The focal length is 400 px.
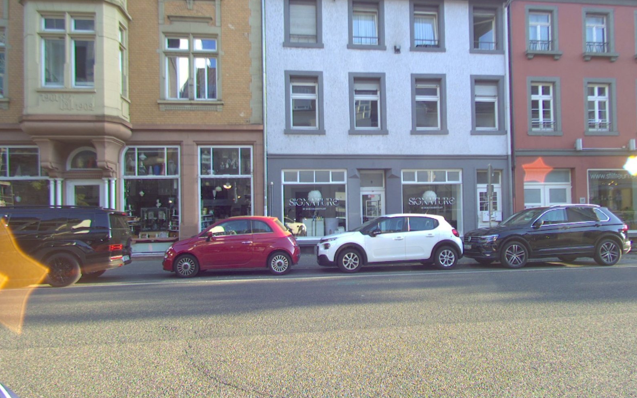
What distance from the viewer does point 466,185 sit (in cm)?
1500

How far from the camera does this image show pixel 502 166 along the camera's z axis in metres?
15.1

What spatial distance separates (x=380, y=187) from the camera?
15.2m

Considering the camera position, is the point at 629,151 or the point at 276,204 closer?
the point at 276,204

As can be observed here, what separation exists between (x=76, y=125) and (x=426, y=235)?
10.9 metres

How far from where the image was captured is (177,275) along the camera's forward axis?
9.88 meters

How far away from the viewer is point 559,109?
1543 centimetres

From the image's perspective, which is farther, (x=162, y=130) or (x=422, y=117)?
(x=422, y=117)

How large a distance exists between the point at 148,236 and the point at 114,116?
4.11 m

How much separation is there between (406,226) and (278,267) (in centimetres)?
341

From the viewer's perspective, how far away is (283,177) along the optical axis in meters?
14.5

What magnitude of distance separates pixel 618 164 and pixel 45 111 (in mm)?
20387

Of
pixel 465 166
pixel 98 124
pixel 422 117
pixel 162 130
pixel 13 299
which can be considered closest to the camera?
pixel 13 299

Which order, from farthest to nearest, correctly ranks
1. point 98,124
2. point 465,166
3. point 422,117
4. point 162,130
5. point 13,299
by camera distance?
point 422,117, point 465,166, point 162,130, point 98,124, point 13,299

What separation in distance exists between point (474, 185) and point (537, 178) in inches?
110

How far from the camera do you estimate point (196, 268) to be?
393 inches

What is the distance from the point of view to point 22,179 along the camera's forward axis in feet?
45.2

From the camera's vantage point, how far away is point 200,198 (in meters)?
14.4

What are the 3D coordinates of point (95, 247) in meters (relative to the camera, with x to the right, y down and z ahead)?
(-4.91, 1.04, 9.08)

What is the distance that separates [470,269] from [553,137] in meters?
8.22

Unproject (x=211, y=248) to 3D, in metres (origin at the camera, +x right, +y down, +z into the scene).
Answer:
(-2.61, 1.19, 10.02)

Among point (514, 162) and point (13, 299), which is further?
point (514, 162)

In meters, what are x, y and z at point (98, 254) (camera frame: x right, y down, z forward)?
(-4.82, 1.18, 9.03)
